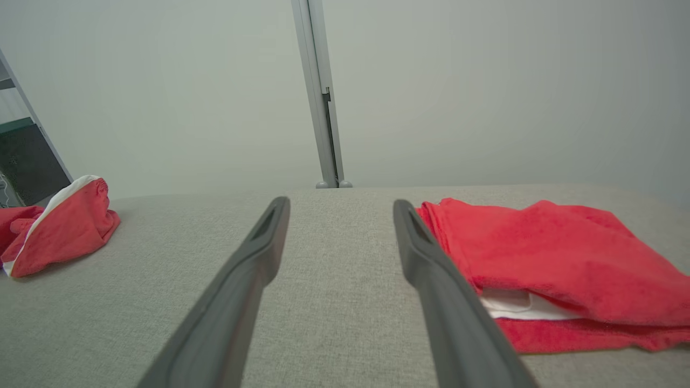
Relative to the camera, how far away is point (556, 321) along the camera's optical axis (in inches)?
7.43

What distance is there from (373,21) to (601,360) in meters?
0.64

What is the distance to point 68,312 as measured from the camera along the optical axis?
0.871 ft

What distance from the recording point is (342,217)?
0.36m

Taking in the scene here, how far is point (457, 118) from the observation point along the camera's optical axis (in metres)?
0.63

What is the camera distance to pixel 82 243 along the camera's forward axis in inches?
13.75

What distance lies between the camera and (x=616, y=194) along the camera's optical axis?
0.36m

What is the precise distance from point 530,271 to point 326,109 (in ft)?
1.98

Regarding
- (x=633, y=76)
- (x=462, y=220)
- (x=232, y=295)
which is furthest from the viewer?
(x=633, y=76)

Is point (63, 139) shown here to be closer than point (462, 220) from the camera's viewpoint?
No

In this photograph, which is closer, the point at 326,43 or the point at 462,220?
the point at 462,220

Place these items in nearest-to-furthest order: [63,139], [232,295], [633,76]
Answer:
[232,295] < [633,76] < [63,139]

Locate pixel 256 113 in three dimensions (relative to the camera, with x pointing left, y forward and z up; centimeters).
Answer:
(23.4, 71.9, 21.3)

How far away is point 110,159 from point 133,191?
133mm

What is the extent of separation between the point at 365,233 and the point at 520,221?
163 millimetres

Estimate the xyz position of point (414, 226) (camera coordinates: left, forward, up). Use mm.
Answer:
(-25, 93, -12)

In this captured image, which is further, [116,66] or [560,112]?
[116,66]

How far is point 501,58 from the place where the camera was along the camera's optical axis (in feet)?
1.81

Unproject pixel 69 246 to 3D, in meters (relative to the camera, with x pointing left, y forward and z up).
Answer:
(0.367, 0.338, -0.074)

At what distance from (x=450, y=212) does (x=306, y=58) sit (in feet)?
1.71

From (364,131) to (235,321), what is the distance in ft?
2.17

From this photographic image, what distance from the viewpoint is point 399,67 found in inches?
23.65

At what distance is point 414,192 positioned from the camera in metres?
0.43
